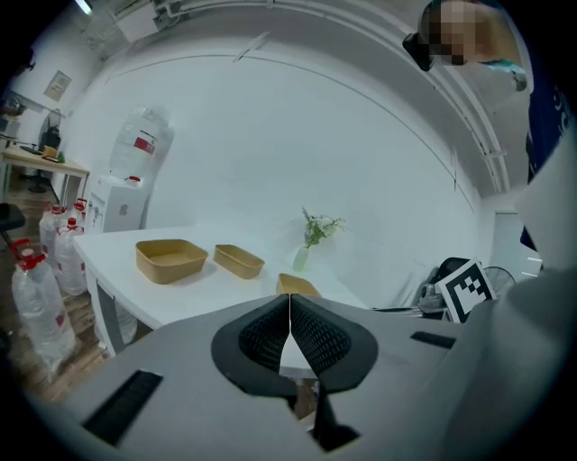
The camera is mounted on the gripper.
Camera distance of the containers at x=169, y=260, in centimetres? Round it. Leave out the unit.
28

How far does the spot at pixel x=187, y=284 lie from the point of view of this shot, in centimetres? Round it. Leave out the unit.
24

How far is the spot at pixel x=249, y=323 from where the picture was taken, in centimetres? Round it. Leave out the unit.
6

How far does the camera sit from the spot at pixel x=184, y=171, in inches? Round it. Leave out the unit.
27

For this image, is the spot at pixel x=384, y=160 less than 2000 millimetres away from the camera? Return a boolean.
True

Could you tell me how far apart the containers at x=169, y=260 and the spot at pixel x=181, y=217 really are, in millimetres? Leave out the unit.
557

